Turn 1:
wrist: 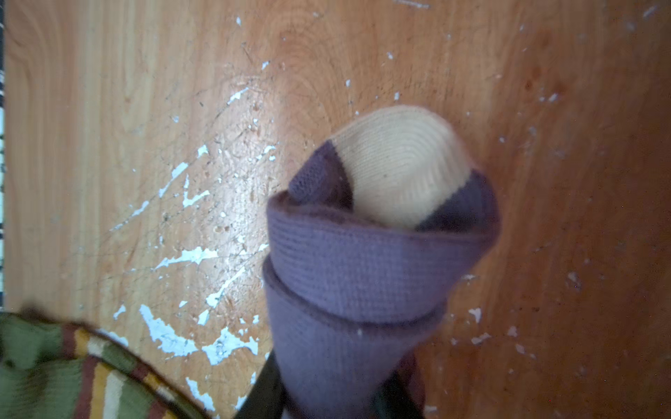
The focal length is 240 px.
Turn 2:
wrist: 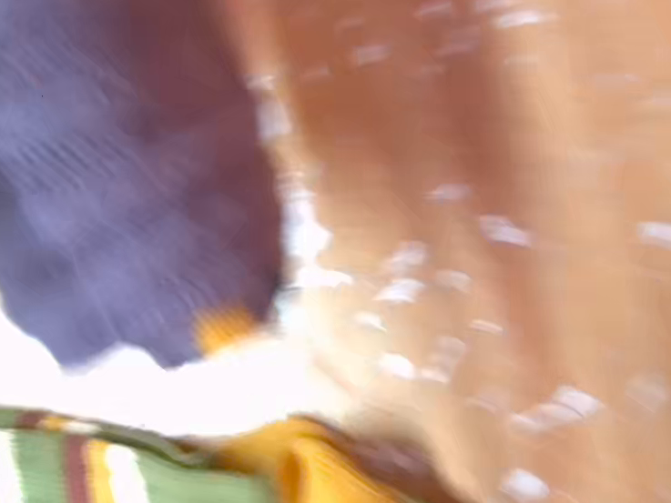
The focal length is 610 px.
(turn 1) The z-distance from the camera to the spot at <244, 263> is 12.1 cm.
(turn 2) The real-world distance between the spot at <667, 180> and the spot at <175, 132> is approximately 14.6 cm.
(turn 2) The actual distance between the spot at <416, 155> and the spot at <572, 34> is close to 5.5 cm.
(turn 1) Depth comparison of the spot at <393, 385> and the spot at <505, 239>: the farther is the spot at <505, 239>.
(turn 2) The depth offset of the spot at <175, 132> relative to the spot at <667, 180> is -8.2 cm.
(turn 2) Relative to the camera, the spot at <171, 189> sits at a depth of 9.3 cm.
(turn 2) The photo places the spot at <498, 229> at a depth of 18.5 cm.
